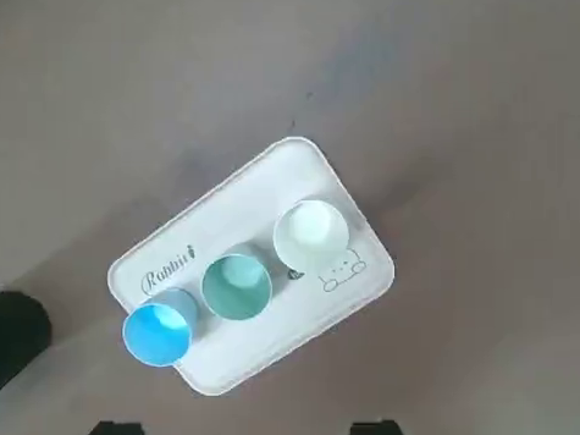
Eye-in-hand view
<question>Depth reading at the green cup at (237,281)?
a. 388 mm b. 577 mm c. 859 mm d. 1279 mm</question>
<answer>b. 577 mm</answer>
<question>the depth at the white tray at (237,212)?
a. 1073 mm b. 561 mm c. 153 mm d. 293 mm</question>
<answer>b. 561 mm</answer>
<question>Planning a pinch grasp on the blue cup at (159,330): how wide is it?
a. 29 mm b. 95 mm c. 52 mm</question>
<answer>b. 95 mm</answer>
